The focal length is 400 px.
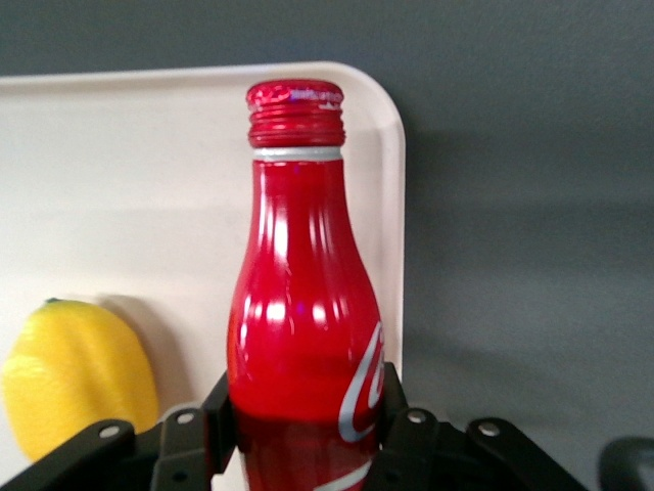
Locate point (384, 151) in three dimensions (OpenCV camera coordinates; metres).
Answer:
(0.024, -0.042, 0.175)

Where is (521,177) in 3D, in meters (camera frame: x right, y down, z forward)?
(0.084, -0.030, 0.174)

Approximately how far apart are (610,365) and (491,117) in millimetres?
128

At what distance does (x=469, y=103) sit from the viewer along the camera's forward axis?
0.171 meters

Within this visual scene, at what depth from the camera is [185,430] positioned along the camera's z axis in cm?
10.2

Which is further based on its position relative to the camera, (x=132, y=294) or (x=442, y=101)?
(x=132, y=294)

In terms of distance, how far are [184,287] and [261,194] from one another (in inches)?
3.98

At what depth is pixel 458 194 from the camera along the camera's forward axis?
17.7cm

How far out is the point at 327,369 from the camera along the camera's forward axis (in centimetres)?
10.8

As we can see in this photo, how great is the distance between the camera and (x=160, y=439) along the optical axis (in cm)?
9.9

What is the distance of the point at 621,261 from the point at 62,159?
26.5 centimetres

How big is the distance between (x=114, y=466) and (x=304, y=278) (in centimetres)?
6.5

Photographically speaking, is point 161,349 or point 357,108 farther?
point 161,349

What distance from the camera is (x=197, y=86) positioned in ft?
0.586

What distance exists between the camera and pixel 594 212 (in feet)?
0.567

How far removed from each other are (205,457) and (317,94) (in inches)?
3.63

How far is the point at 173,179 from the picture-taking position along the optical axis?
185 millimetres

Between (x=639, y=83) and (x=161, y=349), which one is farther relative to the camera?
(x=161, y=349)

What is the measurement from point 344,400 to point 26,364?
0.127 metres

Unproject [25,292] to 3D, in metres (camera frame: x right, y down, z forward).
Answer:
(-0.156, 0.023, 0.199)

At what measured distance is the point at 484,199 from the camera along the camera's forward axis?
0.176 m
